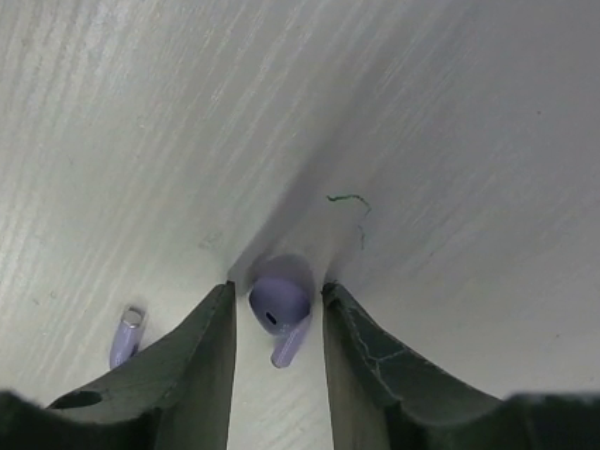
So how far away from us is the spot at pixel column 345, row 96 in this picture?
around 5 in
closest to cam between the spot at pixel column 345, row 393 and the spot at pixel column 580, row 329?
the spot at pixel column 345, row 393
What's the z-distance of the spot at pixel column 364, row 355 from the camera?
around 4 in
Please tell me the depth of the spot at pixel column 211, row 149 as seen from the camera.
around 5 in
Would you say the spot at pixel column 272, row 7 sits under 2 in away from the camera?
no
